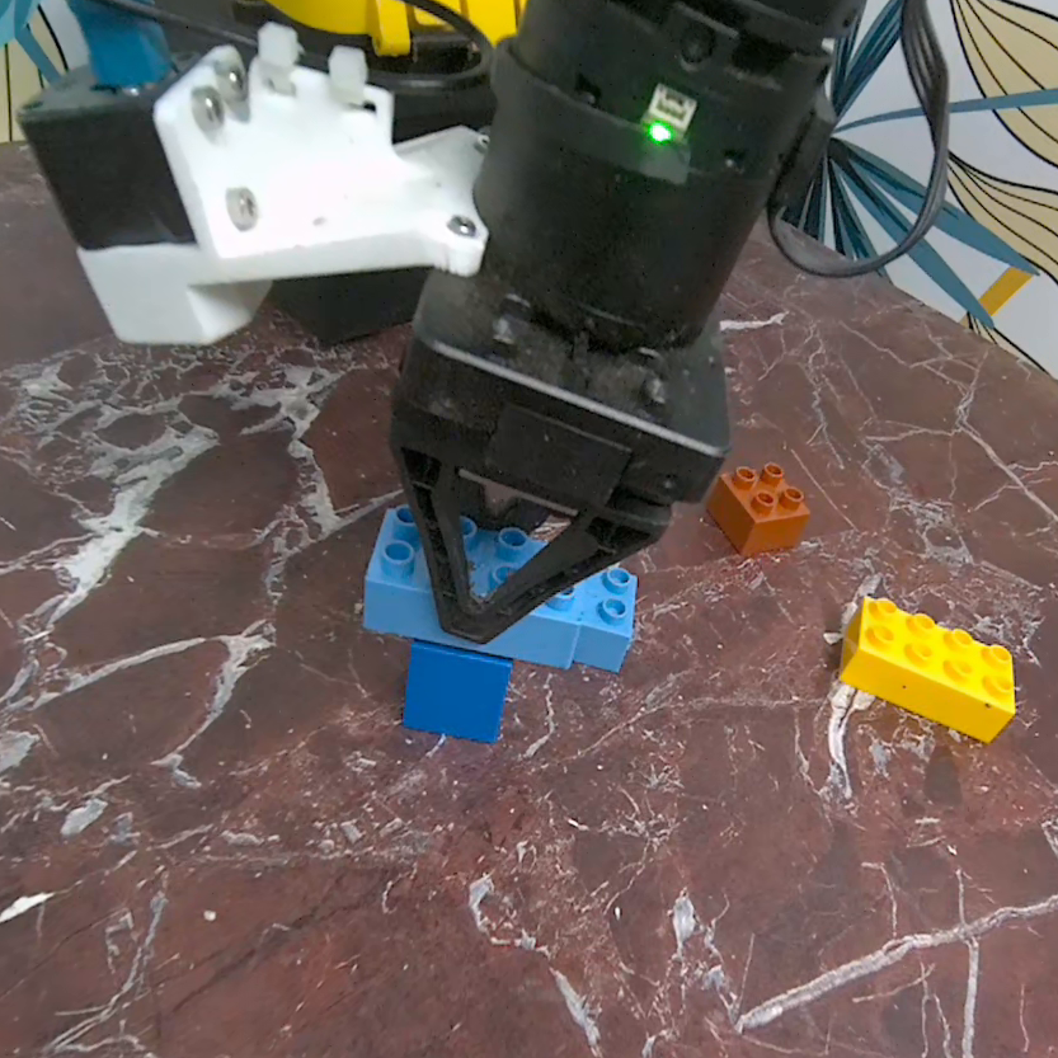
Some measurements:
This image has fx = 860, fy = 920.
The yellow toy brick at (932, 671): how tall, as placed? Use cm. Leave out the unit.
2.3
